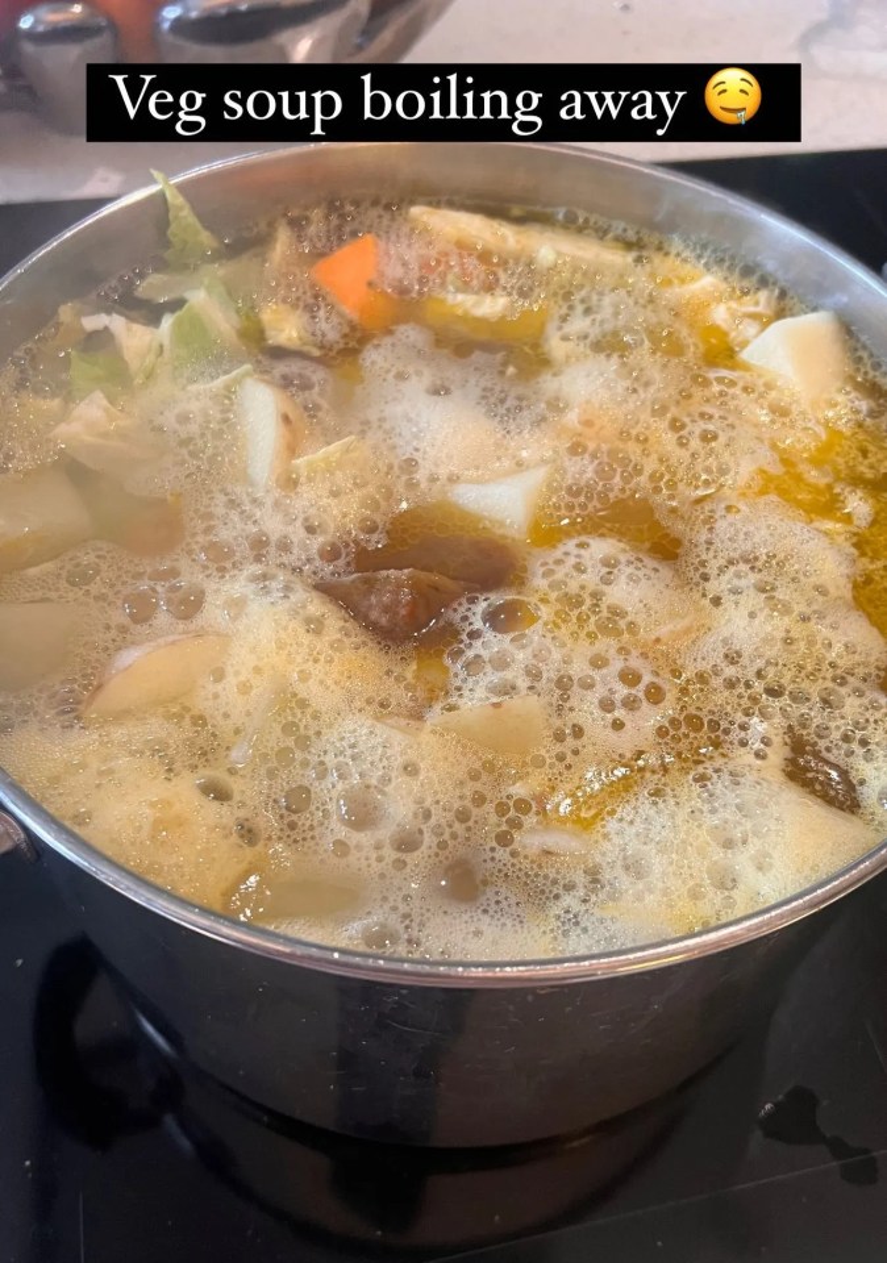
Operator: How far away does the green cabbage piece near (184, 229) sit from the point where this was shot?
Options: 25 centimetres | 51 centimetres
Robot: 51 centimetres
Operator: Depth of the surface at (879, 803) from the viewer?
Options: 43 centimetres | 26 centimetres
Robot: 43 centimetres
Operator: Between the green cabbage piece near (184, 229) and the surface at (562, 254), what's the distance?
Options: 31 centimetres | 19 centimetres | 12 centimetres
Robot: 12 centimetres
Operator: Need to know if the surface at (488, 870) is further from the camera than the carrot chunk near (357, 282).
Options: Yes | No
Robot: No
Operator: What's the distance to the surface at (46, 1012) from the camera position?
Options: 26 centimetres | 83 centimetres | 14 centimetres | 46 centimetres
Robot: 46 centimetres
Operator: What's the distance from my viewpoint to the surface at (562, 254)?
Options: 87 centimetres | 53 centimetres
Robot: 53 centimetres
